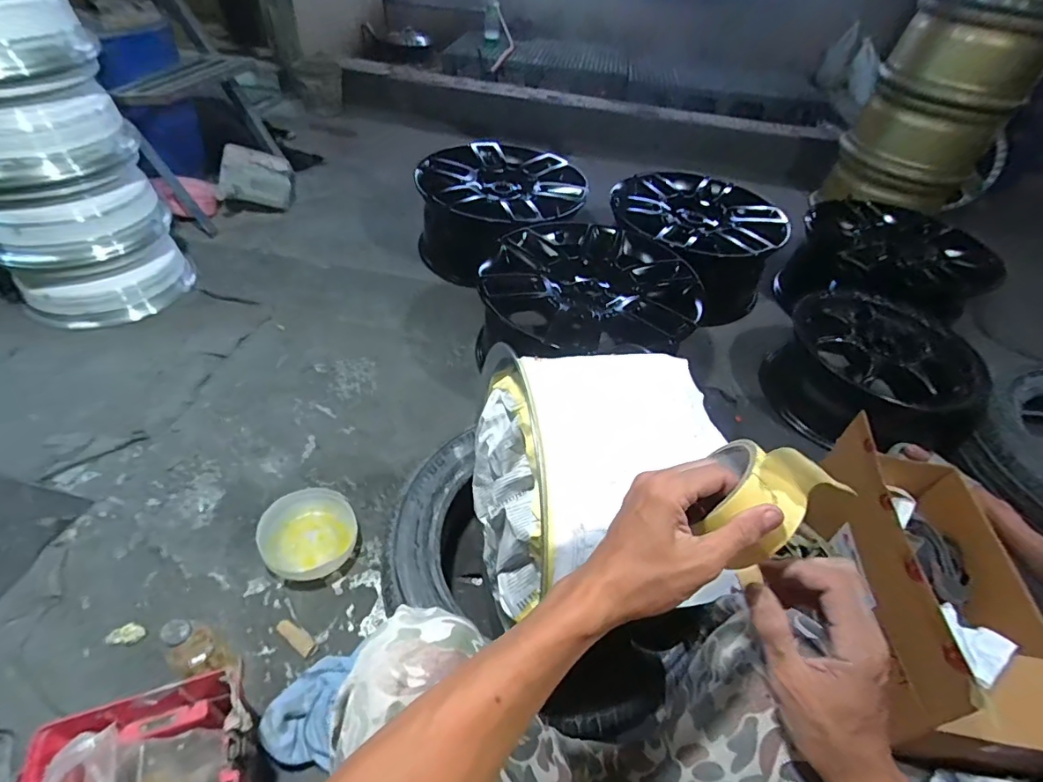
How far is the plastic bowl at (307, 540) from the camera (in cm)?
87.3
